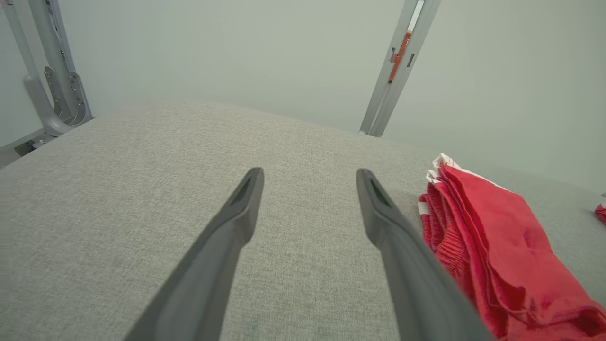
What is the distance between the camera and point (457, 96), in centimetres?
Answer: Around 67.1 centimetres
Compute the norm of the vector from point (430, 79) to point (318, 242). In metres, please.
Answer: Around 0.642 metres
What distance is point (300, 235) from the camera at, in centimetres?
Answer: Around 22.0 centimetres
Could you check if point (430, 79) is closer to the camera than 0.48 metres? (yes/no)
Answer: No
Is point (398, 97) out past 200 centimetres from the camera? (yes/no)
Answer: No
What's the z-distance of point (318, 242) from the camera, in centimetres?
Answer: Around 21.8 centimetres
